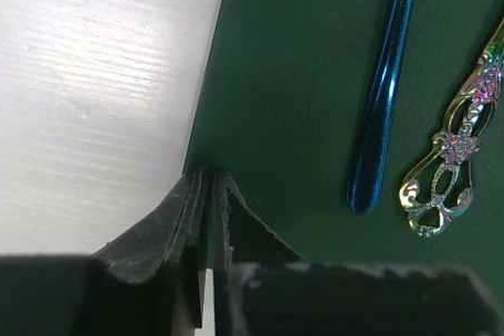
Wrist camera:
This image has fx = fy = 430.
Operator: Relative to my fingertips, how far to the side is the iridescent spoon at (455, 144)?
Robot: right: 7.9 centimetres
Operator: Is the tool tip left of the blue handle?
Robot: yes
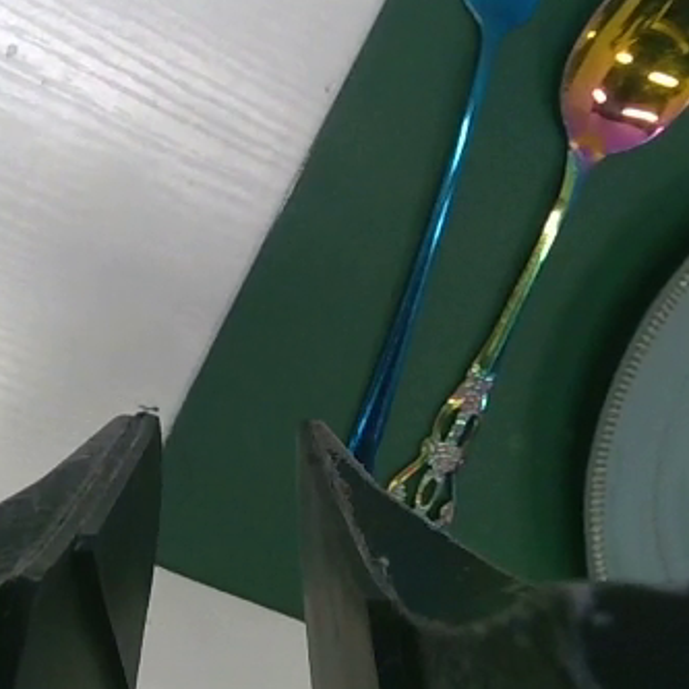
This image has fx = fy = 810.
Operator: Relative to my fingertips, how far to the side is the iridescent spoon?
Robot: right: 11.5 centimetres
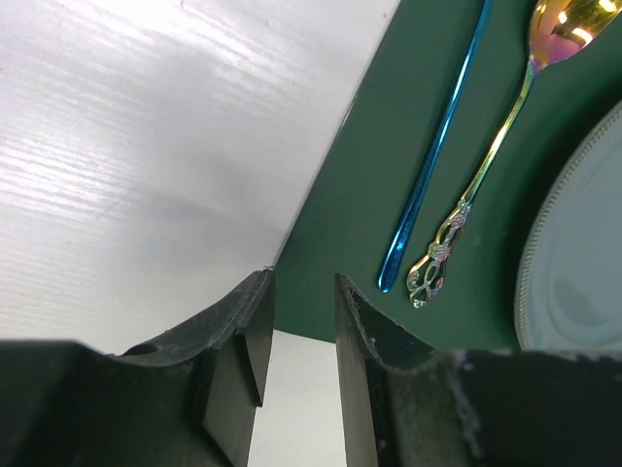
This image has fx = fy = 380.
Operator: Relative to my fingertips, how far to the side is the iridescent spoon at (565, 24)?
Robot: right: 11.7 centimetres
